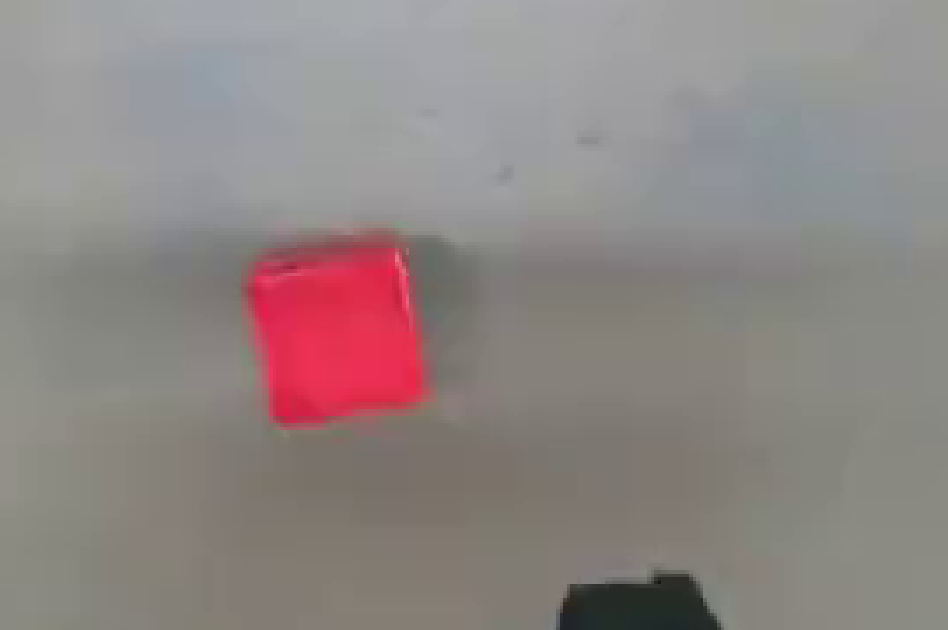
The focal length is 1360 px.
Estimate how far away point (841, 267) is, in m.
0.51
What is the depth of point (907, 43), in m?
0.50
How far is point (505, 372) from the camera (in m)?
0.52
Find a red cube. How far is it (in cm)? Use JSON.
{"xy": [334, 306], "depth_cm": 41.9}
